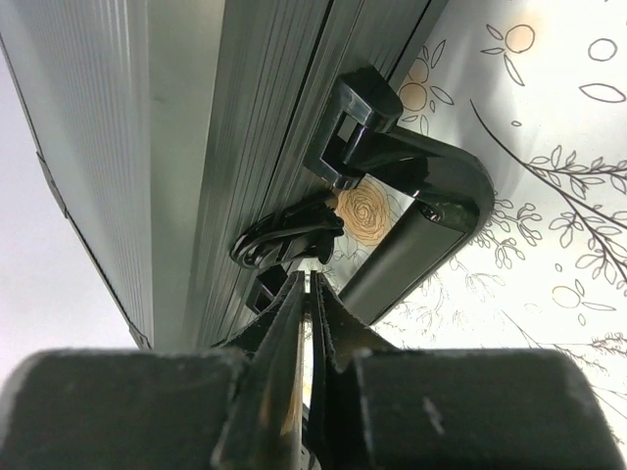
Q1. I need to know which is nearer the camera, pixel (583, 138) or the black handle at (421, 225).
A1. That would be pixel (583, 138).

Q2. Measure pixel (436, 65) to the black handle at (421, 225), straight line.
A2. Around 59 millimetres, point to point.

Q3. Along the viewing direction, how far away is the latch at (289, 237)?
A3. It's about 164 millimetres away.

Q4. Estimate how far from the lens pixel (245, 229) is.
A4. 155 millimetres from the camera.

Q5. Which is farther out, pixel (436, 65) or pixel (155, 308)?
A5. Farther: pixel (155, 308)

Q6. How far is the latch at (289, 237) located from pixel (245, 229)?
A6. 20 millimetres or so.

